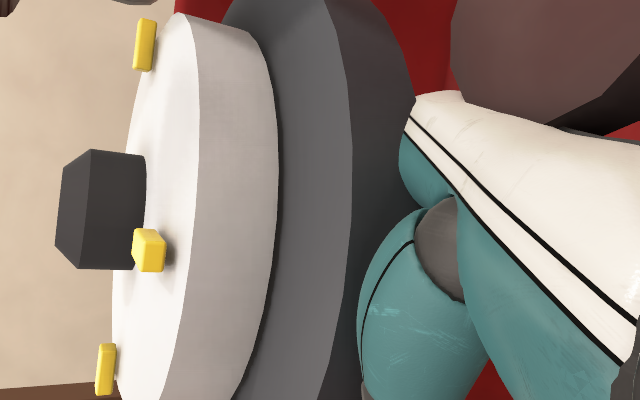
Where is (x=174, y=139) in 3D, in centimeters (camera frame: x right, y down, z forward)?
(-4.0, -1.6, 13.0)

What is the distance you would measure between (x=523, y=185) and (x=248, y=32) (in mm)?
129

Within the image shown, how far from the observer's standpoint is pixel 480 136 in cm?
9.4

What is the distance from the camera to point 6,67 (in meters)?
1.456

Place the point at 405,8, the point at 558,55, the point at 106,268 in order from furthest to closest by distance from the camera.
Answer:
1. the point at 405,8
2. the point at 106,268
3. the point at 558,55

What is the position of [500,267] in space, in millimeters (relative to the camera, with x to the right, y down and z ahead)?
(26, 10, 69)

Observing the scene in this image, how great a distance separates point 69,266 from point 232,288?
171.1cm

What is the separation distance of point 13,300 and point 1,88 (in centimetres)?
67.3

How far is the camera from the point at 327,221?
4.57 inches

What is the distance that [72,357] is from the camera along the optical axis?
5.436 ft

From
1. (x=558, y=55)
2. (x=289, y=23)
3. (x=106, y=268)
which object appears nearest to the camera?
(x=558, y=55)

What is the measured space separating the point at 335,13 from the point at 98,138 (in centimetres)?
165.2

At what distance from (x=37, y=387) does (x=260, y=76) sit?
2.302ft

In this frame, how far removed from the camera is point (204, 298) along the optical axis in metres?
0.123

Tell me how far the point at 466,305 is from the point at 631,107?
1.98 inches

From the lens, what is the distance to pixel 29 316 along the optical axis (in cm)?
157.8

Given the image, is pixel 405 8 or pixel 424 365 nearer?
pixel 424 365

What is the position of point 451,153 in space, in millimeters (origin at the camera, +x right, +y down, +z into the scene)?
(27, -9, 97)

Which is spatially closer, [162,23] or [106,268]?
[106,268]

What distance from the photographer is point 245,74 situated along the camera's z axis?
14.0 centimetres

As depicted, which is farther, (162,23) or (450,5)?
(162,23)

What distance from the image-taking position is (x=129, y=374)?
15.9 cm

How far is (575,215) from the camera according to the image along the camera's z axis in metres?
0.064
